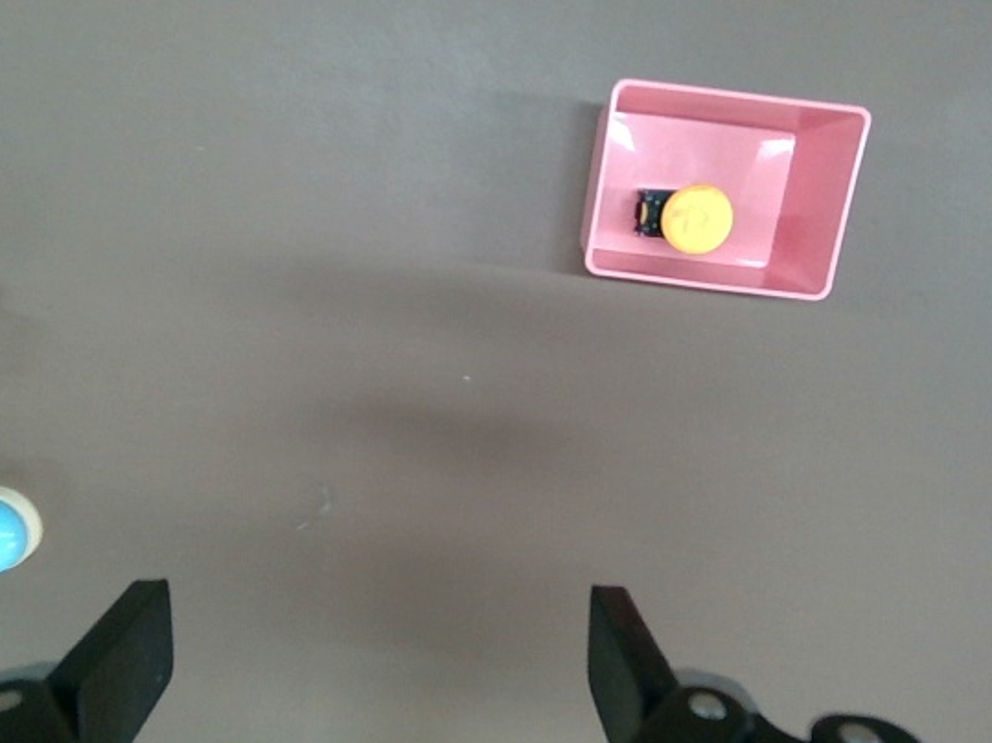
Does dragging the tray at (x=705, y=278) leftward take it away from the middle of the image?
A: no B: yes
A: no

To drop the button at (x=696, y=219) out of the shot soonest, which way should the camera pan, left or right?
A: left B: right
A: left

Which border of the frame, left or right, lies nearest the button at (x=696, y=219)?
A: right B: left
A: right

